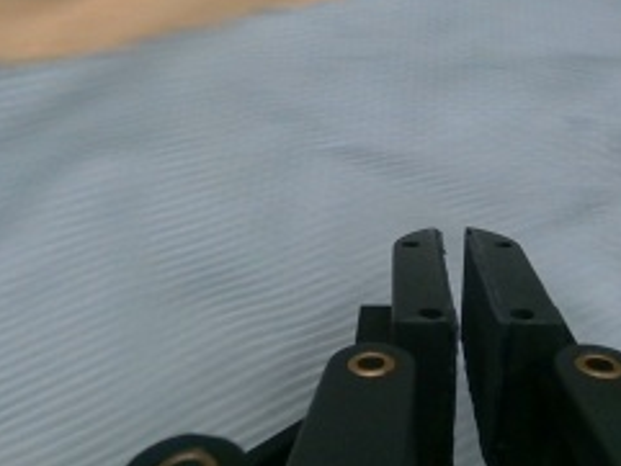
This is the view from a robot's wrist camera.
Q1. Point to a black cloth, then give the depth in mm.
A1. I can't tell, because I don't see any black cloth.

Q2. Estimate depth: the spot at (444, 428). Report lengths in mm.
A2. roughly 76 mm

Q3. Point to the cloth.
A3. (238, 168)

